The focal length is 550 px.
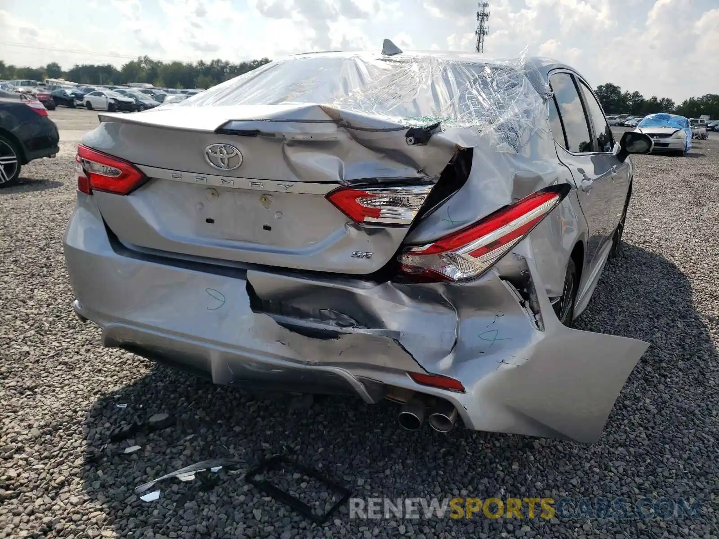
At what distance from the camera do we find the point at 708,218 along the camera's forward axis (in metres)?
8.16

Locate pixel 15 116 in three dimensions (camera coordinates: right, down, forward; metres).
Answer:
(-4.82, -2.15, 7.72)

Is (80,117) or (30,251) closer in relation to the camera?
(30,251)

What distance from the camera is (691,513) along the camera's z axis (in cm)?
211

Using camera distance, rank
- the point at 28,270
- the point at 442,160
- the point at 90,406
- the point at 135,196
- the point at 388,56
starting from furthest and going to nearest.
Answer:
the point at 28,270 → the point at 388,56 → the point at 90,406 → the point at 135,196 → the point at 442,160

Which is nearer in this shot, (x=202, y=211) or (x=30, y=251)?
(x=202, y=211)

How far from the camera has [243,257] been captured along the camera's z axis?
6.63 feet

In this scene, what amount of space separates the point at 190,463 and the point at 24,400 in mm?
1006

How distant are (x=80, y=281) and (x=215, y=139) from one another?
0.90 meters

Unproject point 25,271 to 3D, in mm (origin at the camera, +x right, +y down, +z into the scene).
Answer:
(-2672, 16, 4406)

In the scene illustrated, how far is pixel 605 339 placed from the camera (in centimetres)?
192

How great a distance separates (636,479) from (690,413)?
0.77 meters

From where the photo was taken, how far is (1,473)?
2.14 m

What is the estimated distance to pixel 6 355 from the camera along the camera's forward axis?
3.04 metres

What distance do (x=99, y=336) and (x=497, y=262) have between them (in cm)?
255

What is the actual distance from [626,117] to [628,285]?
7337cm

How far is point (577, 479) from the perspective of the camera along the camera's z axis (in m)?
2.26

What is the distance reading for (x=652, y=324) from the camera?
393 cm

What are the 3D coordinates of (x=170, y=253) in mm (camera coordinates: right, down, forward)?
(-739, -62, 2146)

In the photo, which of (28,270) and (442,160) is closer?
(442,160)

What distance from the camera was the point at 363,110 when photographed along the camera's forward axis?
2.17 metres

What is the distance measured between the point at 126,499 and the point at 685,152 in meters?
23.1

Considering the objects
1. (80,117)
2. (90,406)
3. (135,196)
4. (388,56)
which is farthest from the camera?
(80,117)
